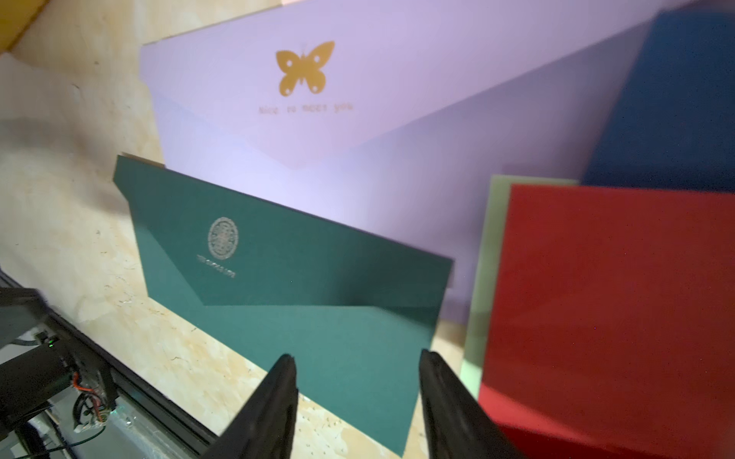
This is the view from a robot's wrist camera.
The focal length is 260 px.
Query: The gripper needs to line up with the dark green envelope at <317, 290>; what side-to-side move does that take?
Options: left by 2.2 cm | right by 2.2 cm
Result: left by 2.2 cm
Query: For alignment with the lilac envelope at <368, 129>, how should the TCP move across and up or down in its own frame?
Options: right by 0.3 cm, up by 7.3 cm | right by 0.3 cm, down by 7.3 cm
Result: right by 0.3 cm, up by 7.3 cm
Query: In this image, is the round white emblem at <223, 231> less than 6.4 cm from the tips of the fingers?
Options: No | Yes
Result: No
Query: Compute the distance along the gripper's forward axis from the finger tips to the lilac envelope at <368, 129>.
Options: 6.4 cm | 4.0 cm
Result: 4.0 cm
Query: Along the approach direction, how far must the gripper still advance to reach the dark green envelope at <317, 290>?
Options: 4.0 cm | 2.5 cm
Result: 4.0 cm
